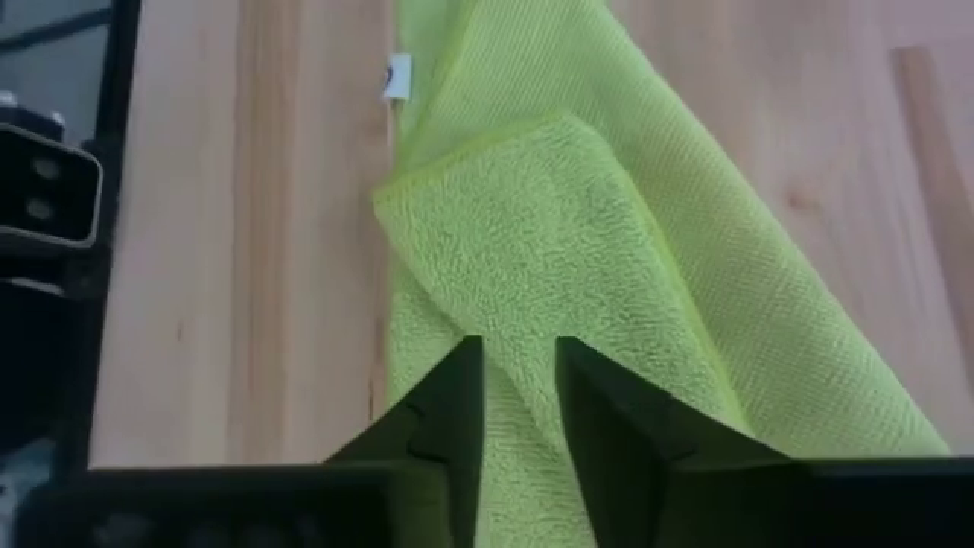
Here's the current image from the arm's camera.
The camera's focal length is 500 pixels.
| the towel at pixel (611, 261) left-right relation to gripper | right |
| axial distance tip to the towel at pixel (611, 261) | 2.6 inches |
